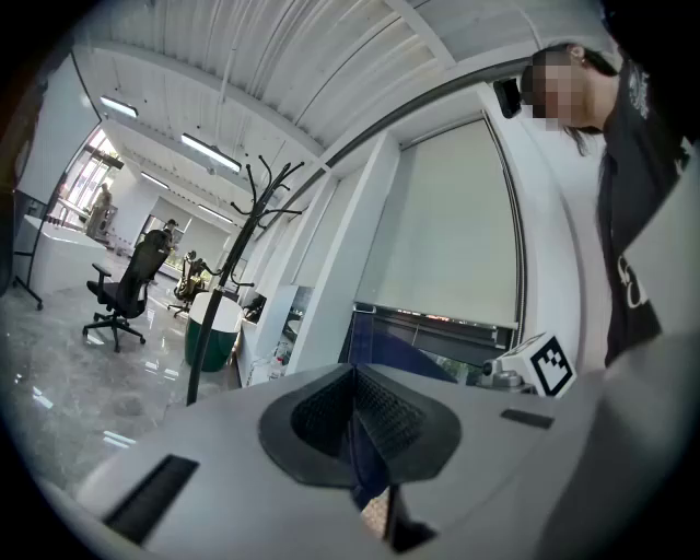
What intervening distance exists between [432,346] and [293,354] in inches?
26.38

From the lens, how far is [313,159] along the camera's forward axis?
5.953 ft

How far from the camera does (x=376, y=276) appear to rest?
90.6 cm

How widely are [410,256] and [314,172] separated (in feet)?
6.80

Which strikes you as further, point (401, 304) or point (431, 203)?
point (431, 203)

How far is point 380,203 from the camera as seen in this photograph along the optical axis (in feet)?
3.55

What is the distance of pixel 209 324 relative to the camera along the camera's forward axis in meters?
0.62

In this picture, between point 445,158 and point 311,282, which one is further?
point 311,282

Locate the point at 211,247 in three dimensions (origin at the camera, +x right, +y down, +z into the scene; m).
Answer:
(-5.041, -1.184, 4.857)

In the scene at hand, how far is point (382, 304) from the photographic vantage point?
2.645 feet

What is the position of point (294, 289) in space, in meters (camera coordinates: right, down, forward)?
(-0.586, 0.091, 1.650)

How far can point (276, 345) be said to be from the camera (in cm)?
150.9

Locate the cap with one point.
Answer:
[364,459]

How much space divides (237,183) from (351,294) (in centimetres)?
367.2

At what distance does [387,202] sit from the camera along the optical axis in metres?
1.10

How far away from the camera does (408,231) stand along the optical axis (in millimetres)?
868

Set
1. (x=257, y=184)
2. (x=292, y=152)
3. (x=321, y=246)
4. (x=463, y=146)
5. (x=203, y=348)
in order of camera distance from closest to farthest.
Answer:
(x=203, y=348), (x=463, y=146), (x=321, y=246), (x=292, y=152), (x=257, y=184)

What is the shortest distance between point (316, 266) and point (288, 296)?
491mm
